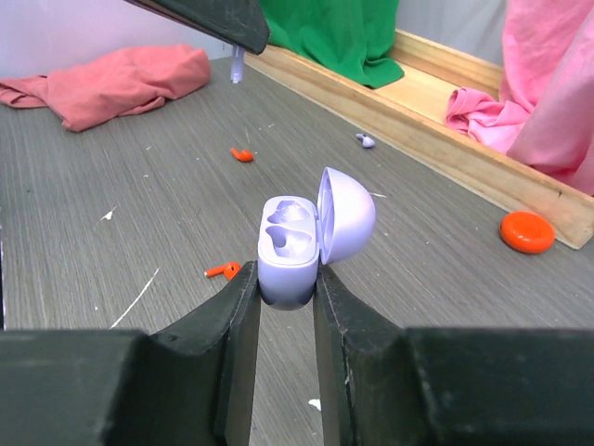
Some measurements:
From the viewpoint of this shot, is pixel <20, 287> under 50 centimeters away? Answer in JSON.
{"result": true}

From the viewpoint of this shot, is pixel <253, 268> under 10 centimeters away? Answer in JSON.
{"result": false}

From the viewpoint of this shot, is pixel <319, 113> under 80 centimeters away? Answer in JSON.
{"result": true}

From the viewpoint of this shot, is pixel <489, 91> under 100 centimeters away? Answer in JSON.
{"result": true}

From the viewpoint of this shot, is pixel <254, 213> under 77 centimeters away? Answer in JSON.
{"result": true}

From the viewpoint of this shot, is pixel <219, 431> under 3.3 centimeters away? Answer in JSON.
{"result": false}

